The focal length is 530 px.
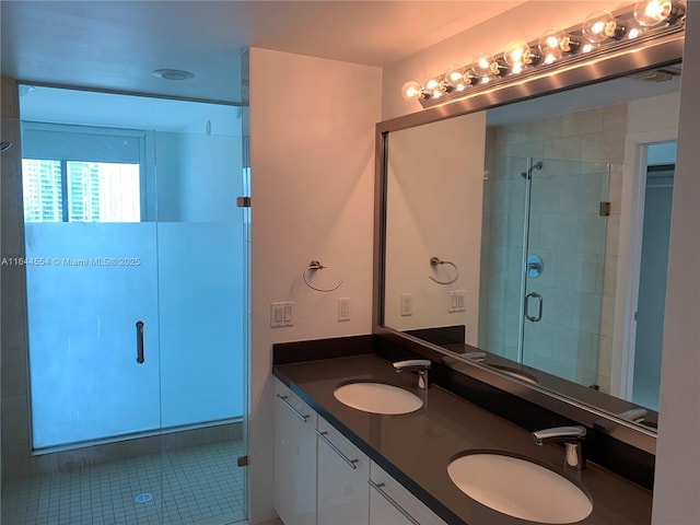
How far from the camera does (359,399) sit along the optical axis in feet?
7.48

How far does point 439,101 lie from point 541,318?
974 mm

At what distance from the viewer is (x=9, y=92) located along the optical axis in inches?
113

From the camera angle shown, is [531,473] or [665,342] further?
[531,473]

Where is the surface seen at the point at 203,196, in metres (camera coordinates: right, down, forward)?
(-0.87, -0.40, 3.16)

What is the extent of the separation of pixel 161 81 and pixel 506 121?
1.90m

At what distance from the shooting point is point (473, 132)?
218 centimetres

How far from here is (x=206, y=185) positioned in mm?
3148

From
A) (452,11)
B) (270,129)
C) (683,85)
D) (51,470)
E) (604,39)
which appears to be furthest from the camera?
(51,470)

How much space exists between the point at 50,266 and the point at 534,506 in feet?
8.49

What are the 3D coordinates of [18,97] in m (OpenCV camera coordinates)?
(-1.82, -0.90, 2.89)

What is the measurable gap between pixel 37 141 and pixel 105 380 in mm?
1354

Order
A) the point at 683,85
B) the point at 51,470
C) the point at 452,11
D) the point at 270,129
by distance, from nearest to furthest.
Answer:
the point at 683,85 < the point at 452,11 < the point at 270,129 < the point at 51,470

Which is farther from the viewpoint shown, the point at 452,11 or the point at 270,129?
the point at 270,129

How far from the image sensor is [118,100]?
125 inches

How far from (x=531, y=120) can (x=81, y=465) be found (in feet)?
9.65

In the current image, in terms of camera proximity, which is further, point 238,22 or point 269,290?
point 269,290

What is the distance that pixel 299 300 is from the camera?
8.37 ft

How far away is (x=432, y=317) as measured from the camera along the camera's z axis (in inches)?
96.6

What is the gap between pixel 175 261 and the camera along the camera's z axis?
10.2 feet

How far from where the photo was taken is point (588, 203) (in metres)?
1.76

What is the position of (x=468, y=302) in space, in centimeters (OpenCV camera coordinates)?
(51, 17, 228)

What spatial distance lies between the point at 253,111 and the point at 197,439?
6.83 feet
